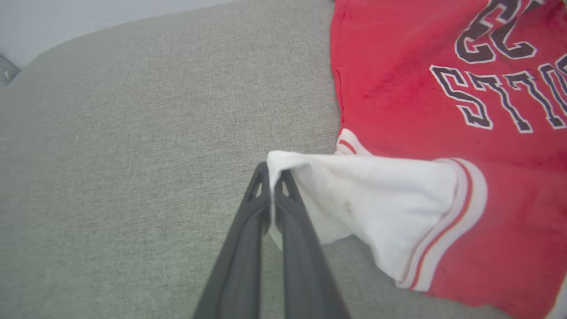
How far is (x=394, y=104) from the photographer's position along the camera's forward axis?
178 millimetres

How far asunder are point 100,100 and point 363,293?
28.4cm

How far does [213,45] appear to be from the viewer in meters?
0.248

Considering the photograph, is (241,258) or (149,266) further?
(149,266)

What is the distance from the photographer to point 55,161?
17.9 cm

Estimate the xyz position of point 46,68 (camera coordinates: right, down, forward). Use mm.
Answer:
(-320, -114, 274)

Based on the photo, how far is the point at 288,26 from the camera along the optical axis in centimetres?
25.6

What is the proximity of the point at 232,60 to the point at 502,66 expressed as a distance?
265 millimetres

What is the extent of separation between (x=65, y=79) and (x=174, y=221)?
0.256 meters

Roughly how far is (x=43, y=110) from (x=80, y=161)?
0.112 meters

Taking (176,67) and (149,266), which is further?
(176,67)

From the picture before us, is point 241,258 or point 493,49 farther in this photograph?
point 493,49

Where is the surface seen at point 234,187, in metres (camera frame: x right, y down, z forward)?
(-0.033, 0.025, 0.152)

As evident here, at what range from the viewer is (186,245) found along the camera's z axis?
0.447ft

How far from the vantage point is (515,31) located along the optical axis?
0.215 m

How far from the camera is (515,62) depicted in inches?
7.68

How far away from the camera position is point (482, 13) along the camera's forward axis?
0.213 meters
